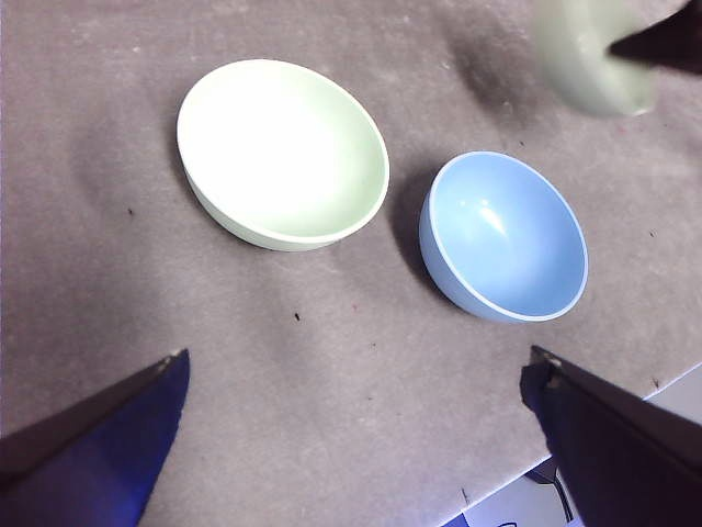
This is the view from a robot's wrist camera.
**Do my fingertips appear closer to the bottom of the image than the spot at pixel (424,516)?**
No

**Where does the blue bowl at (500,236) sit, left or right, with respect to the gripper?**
Right

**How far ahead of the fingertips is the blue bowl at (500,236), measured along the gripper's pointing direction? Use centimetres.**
29.5 centimetres

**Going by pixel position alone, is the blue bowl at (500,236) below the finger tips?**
No

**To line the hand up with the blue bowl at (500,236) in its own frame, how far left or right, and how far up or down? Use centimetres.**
Right: 11.7 centimetres and down: 5.3 centimetres

